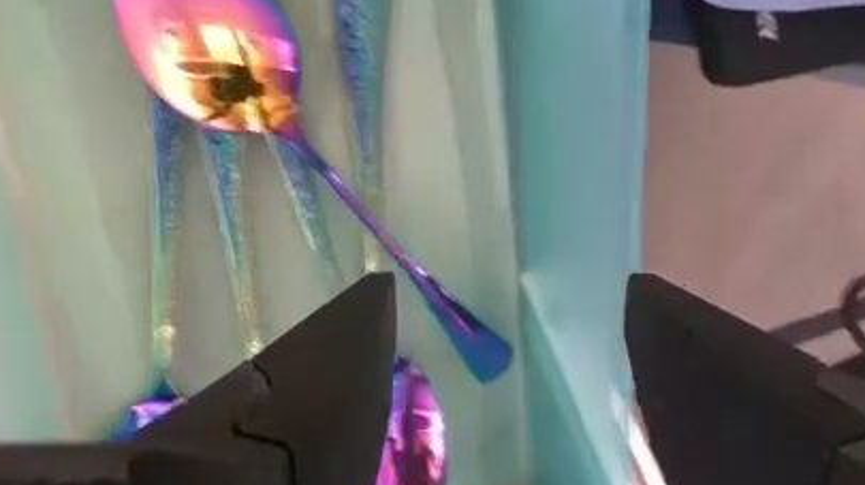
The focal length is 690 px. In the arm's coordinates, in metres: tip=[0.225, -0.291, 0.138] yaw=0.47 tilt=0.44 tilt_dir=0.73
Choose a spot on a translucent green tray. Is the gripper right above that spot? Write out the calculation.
Translucent green tray: pixel (584, 112)
Spot straight below the gripper: (309, 151)
Offset right in the picture: about 0.094 m
Offset up in the picture: about 0.010 m
Picture right, in the arm's axes = (cos(yaw), sin(yaw)) = (cos(0.47), sin(0.47)) = (0.892, 0.453)
Picture up, in the arm's axes = (-sin(yaw), cos(yaw)) = (-0.453, 0.892)
Move = offset right * picture right + offset up * picture up = 0.094 * (0.892, 0.453) + 0.010 * (-0.453, 0.892) = (0.079, 0.052) m
New position = tip + move = (0.225, -0.291) + (0.079, 0.052) = (0.304, -0.239) m
Length of the move = sqrt(0.079^2 + 0.052^2) = 0.095 m
Lined up (within 0.02 m)? 0.095 >= 0.02, so no
